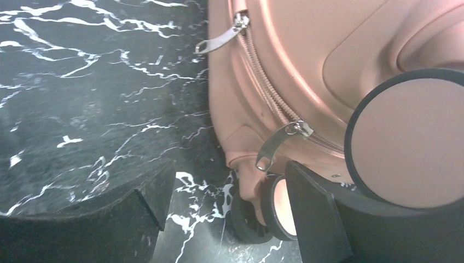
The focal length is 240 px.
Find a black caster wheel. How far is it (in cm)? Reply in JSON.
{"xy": [276, 209], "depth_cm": 18.7}
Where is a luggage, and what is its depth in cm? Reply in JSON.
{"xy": [303, 54], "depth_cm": 13.0}
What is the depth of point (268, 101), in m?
0.153
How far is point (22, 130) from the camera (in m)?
0.179
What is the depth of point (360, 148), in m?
0.101
